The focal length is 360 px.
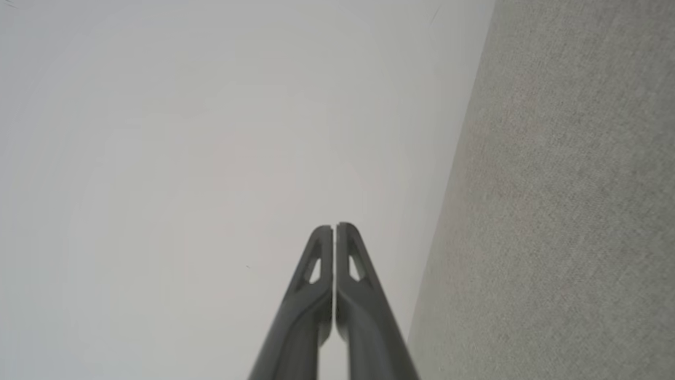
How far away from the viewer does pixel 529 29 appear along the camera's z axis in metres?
0.25

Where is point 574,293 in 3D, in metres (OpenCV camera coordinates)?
(0.129, 0.056, 0.199)

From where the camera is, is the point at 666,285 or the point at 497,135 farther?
the point at 497,135

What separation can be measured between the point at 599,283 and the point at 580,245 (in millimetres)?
22

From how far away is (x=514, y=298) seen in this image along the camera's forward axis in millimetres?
258

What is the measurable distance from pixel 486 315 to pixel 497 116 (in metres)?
0.16

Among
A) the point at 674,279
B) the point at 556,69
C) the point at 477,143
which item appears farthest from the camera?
the point at 477,143

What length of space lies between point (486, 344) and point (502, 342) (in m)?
0.03

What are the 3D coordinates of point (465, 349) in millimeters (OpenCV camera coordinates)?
(119, 149, 345)

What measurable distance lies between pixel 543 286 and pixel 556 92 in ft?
0.39

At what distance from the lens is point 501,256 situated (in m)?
0.28

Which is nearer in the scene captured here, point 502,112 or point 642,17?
point 642,17

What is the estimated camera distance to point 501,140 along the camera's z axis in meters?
0.29

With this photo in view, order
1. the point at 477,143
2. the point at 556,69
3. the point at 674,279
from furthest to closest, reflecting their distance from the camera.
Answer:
the point at 477,143
the point at 556,69
the point at 674,279

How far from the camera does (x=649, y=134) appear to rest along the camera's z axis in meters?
0.15

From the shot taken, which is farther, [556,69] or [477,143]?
[477,143]

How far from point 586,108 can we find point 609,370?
0.13m

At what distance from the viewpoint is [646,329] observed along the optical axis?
0.511 feet

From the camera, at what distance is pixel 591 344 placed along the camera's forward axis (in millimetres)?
187

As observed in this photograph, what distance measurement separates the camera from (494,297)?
0.939 ft

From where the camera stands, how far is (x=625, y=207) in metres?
0.17

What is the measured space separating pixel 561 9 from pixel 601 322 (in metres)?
0.18

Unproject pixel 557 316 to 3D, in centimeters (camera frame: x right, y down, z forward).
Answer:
(12.8, 7.3, 21.3)
